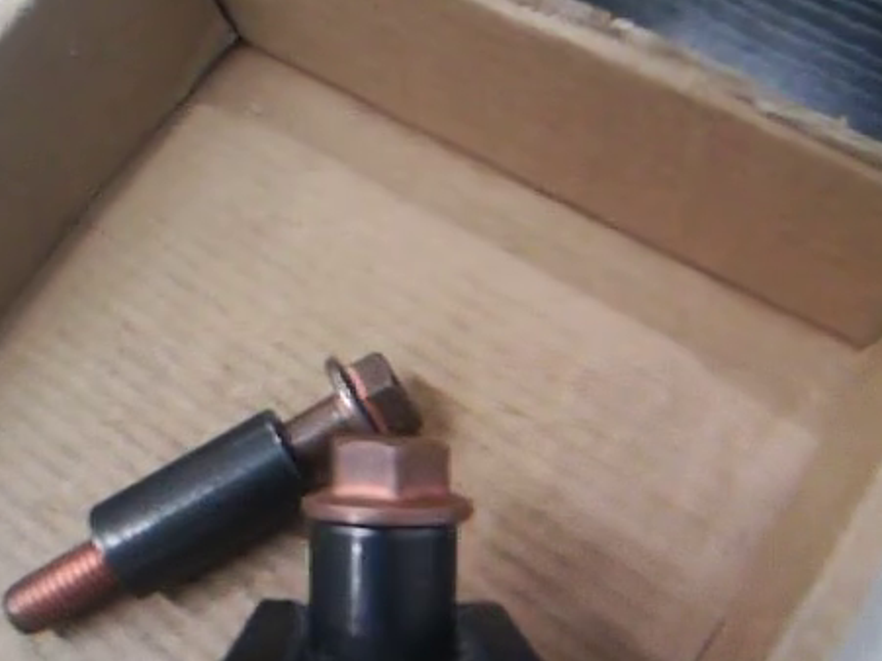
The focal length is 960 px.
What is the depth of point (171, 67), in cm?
19.6
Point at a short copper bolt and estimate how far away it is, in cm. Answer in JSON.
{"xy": [169, 527], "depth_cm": 15.2}
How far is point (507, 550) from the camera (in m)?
0.156
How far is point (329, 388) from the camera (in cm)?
17.1
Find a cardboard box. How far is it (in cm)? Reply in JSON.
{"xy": [699, 327], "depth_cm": 15.9}
